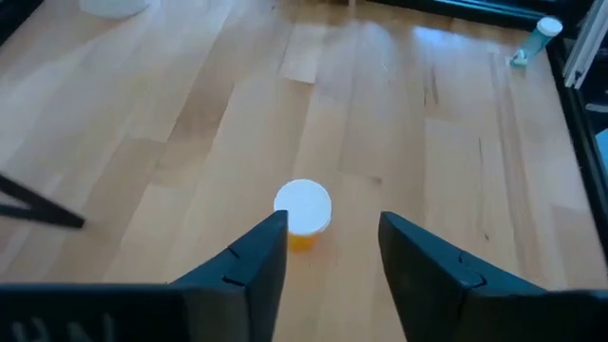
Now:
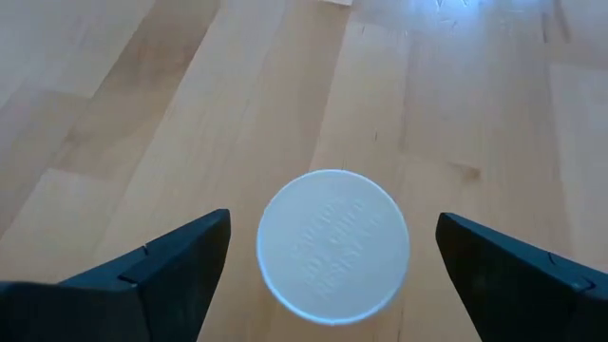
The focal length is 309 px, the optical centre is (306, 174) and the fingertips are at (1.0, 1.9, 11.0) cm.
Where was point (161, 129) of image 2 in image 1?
[209, 161]
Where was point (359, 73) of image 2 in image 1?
[318, 126]
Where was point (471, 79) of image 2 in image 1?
[380, 127]
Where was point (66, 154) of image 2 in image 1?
[157, 176]
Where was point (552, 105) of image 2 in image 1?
[424, 142]
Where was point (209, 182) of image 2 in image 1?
[237, 191]
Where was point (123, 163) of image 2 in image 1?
[189, 180]
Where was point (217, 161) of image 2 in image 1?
[240, 179]
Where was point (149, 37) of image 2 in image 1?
[194, 105]
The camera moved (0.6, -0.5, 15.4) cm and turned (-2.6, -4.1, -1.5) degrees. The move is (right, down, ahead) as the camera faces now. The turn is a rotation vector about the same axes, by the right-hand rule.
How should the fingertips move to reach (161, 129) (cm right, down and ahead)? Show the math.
In image 1: (209, 161)
Lens distortion: small
Without the rotation = (209, 161) rotated by (2.6, 4.1, 1.5) degrees = (233, 145)
Parallax in x = 233 - 161 = 72 px
Pixels from centre = 233 - 306 = -73 px
Depth = (focal length * move right - pixels from centre * move ahead) / parallax = (309 * 0.6 - (-73) * 15.4) / 72 = (185.4 - (-1124.2)) / 72 = 1309.6 / 72 = 18.2 cm
Right of the camera = (x - centre x) * depth / focal length = (161 - 306) * 18.2 / 309 = -8.5 cm
Down from the camera = (y - centre y) * depth / focal length = (129 - 174) * 18.2 / 309 = -2.7 cm
From the fingertips = (right, down, depth) - fingertips = (-8.5, -2.7, 18.2) - (1.0, 1.9, 11.0) = (-9.5, -4.6, 7.2) cm
Between the fingers? no
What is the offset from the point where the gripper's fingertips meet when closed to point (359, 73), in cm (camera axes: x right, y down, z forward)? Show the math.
In image 1: (318, 126)
Lens distortion: small
Without the rotation = (318, 126) rotated by (2.6, 4.1, 1.5) degrees = (342, 112)
Parallax in y = 112 - 73 = 39 px
Pixels from centre = 112 - 174 = -62 px
Depth = (focal length * move down - pixels from centre * move ahead) / parallax = (309 * (-0.5) - (-62) * 15.4) / 39 = (-154.5 - (-954.8)) / 39 = 800.3 / 39 = 20.5 cm
Right of the camera = (x - centre x) * depth / focal length = (359 - 306) * 20.5 / 309 = 3.5 cm
Down from the camera = (y - centre y) * depth / focal length = (73 - 174) * 20.5 / 309 = -6.7 cm
From the fingertips = (right, down, depth) - fingertips = (3.5, -6.7, 20.5) - (1.0, 1.9, 11.0) = (2.5, -8.6, 9.5) cm
Between the fingers? no
